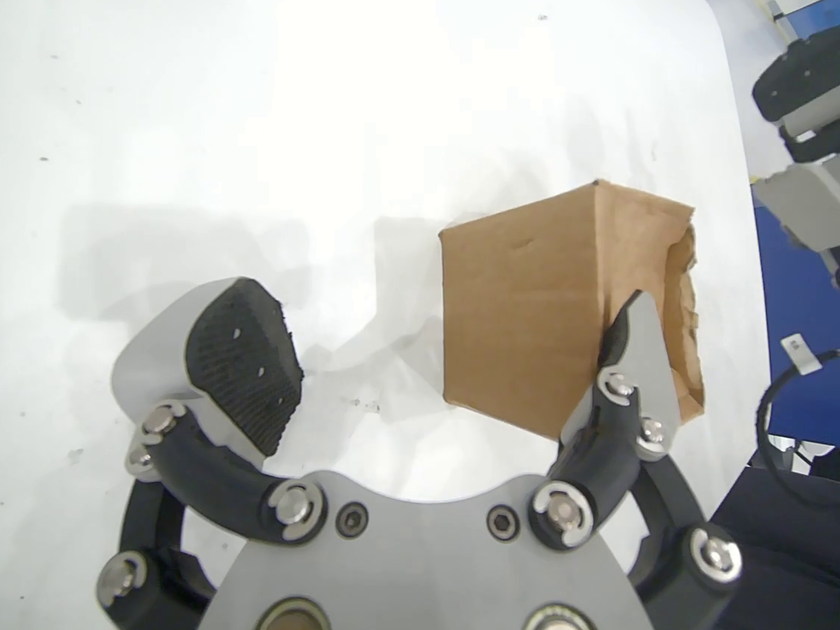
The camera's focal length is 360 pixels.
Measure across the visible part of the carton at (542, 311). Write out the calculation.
True size: about 10.0 cm
Edges: (443, 317), (695, 302)
Size in pixels = sqrt((695 - 443)^2 + (317 - 302)^2) = 252 px
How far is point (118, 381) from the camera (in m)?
0.071
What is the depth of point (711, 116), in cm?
39.9
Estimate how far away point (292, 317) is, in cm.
13.3
